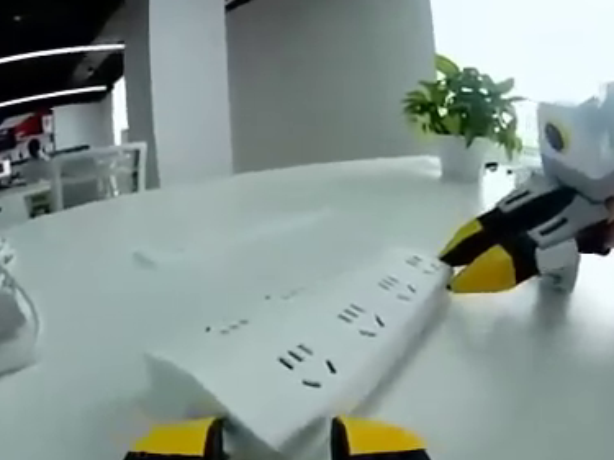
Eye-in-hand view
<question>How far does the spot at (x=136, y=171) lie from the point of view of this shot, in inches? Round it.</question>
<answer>Roughly 56 inches.</answer>
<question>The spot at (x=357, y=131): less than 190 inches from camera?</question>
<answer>yes</answer>
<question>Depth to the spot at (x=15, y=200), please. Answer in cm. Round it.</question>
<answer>146 centimetres from the camera.</answer>
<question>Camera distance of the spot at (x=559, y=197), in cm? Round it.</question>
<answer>Approximately 23 centimetres.</answer>
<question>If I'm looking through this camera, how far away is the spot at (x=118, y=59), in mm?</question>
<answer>I'd say 4215 millimetres.</answer>
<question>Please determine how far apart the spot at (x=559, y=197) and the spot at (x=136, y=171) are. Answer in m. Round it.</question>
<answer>Estimated: 1.54 metres.</answer>
